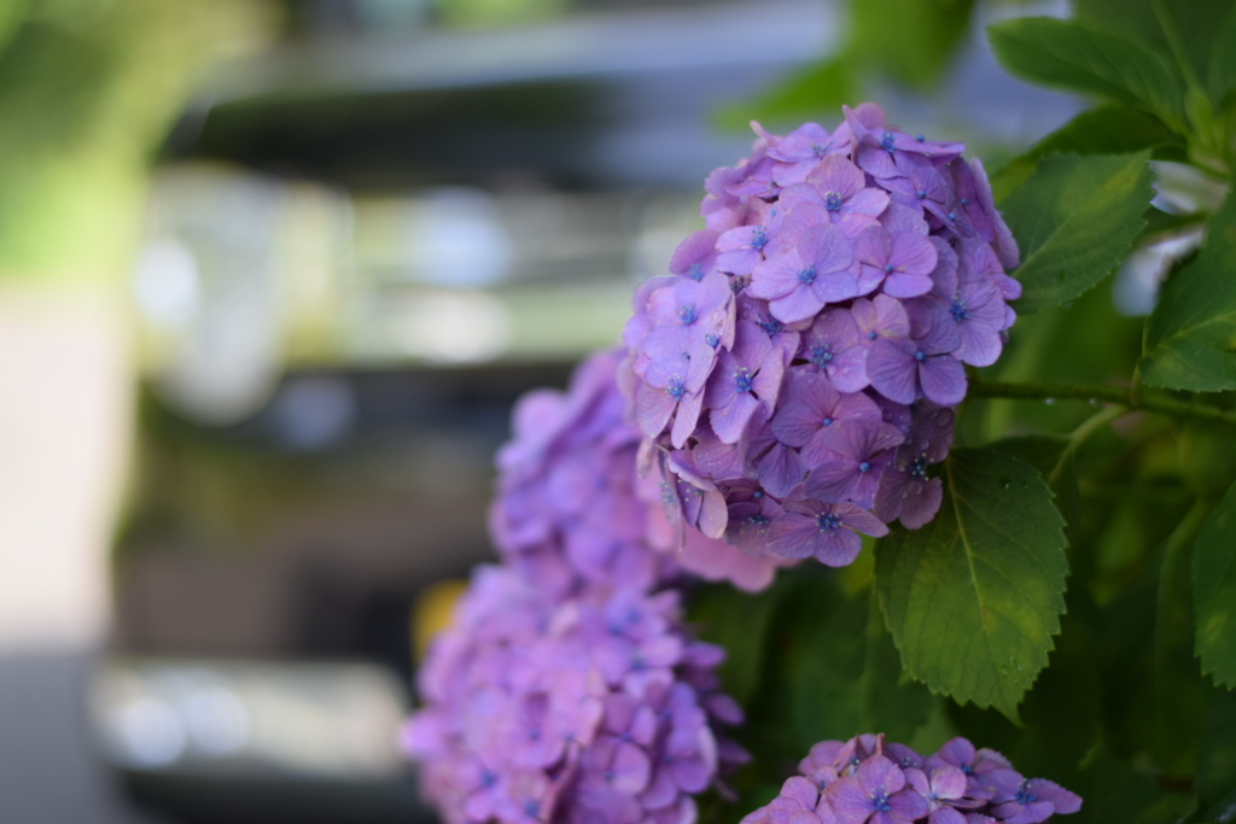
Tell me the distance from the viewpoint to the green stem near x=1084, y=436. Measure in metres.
0.719 m
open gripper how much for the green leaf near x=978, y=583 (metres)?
0.061 m
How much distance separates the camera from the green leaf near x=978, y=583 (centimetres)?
64.3 cm
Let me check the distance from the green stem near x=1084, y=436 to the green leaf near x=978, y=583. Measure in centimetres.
10.4 cm
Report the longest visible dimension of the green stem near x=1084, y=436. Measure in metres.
0.038 m
